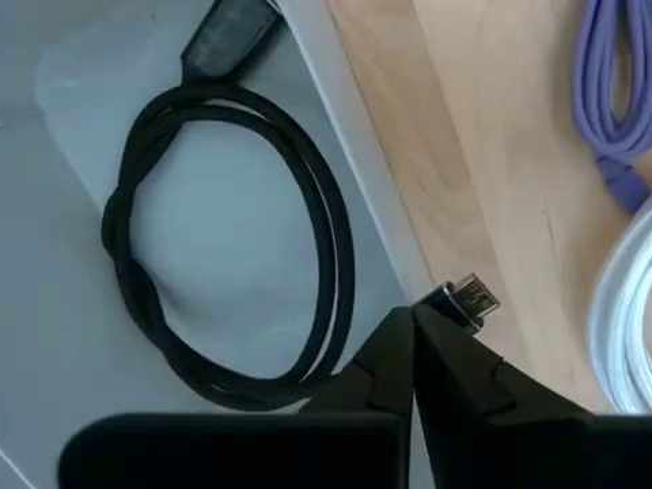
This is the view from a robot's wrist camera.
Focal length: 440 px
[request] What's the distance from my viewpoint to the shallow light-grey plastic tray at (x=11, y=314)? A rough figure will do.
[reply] 17 cm.
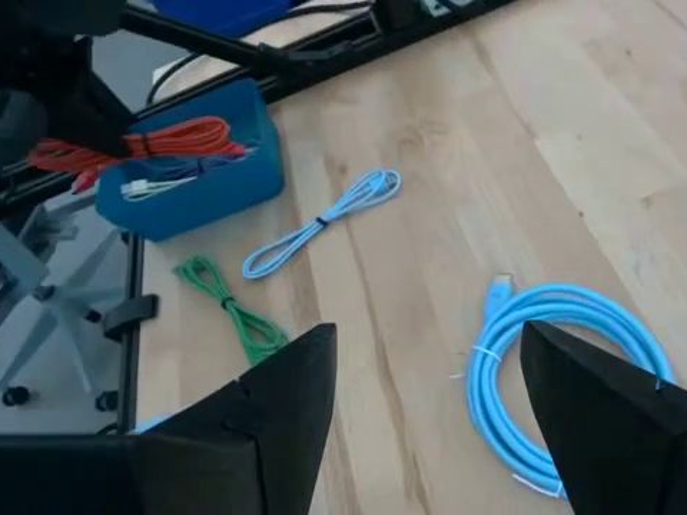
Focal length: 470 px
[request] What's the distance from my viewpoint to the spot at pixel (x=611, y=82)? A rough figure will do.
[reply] 42 cm.
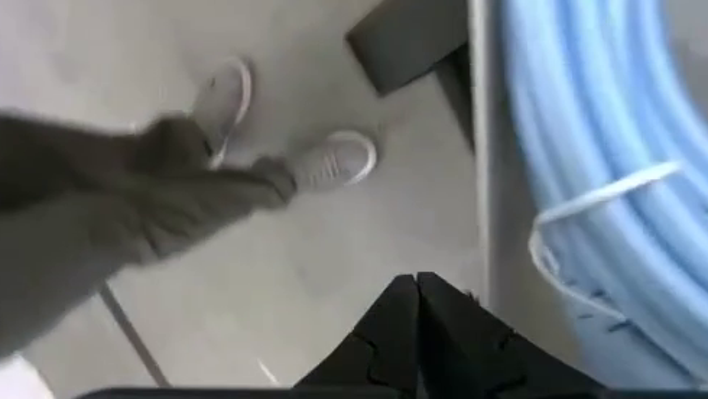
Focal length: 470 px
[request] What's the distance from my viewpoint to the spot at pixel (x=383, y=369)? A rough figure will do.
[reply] 6 cm.
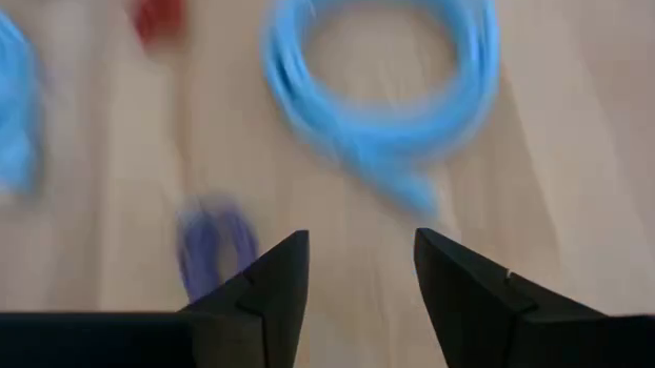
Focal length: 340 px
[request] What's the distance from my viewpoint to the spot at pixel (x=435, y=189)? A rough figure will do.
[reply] 18 cm.
